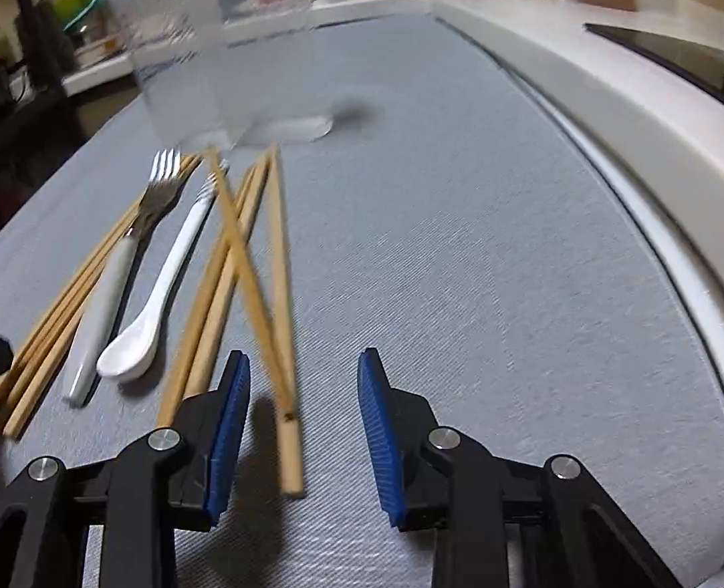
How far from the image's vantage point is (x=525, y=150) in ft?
0.758

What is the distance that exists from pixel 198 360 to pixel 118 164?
0.269 meters

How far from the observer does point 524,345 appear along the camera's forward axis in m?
0.137

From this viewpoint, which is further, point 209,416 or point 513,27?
point 513,27

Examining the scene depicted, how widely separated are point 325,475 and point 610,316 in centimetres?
11.8

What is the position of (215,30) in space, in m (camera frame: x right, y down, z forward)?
(-0.095, -0.180, 0.225)

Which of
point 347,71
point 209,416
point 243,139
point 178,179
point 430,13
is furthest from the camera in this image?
point 430,13

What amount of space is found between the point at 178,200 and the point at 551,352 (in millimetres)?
229

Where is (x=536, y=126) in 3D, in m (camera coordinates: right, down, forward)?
(0.125, -0.112, 0.251)

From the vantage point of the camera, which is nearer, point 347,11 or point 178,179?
point 178,179

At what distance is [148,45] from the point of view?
0.228m

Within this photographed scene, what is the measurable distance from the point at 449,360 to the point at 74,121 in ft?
3.148

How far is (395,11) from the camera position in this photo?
0.609 meters

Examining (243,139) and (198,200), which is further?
(243,139)

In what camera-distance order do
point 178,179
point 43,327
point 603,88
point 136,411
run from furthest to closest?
point 178,179 > point 603,88 > point 43,327 > point 136,411

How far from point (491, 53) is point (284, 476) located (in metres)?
0.435

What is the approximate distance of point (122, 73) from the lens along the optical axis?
0.648 metres

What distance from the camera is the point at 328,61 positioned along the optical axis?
1.451 feet

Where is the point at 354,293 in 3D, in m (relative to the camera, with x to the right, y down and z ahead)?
(-0.003, 0.000, 0.165)

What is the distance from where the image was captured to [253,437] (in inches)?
4.83

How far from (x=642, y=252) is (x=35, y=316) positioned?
31.1 cm

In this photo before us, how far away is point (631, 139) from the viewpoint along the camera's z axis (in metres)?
0.171

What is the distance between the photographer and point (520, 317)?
0.146 meters
